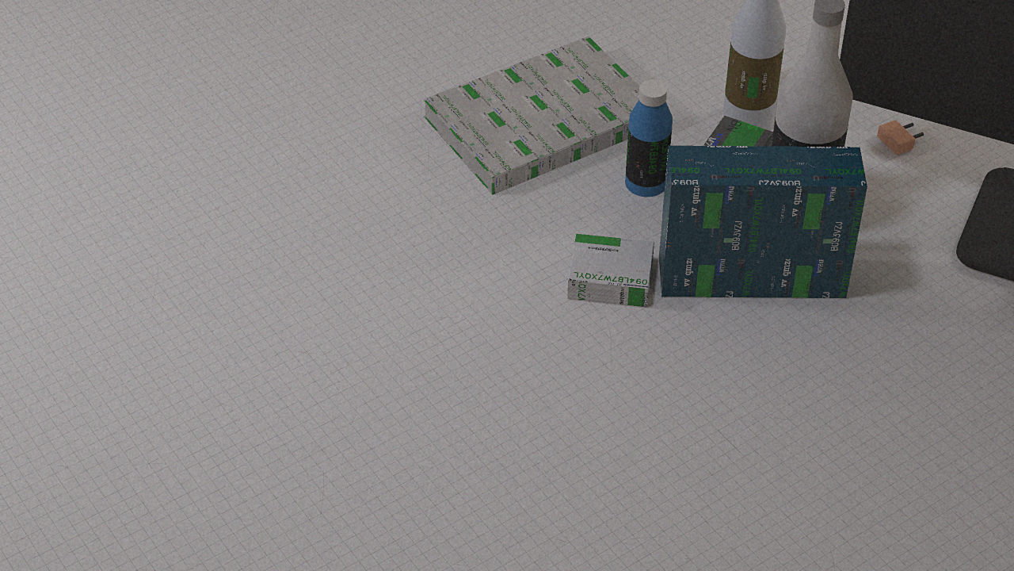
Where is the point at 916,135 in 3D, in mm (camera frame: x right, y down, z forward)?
(471, -173, 2173)

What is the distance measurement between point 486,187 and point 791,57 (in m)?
0.44

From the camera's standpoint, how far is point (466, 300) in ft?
6.57

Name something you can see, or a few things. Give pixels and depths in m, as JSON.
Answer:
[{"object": "box", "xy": [611, 270], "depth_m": 1.992}, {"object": "plug", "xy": [897, 136], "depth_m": 2.161}]

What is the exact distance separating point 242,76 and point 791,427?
0.81 metres

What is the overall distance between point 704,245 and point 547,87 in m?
0.36

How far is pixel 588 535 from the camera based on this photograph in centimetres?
178.5

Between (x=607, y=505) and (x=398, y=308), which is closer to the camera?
(x=607, y=505)

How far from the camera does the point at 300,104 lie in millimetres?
2224

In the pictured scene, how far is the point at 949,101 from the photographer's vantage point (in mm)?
2001

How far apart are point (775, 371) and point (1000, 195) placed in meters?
0.38

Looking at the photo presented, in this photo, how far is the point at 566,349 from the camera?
6.405 ft

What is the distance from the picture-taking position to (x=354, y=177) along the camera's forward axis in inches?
84.08

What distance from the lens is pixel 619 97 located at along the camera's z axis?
7.197 feet

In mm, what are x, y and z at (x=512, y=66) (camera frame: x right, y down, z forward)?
(6, -259, 2234)

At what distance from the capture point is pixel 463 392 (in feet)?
6.27

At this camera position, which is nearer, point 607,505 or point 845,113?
point 607,505

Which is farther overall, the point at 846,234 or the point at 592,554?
the point at 846,234
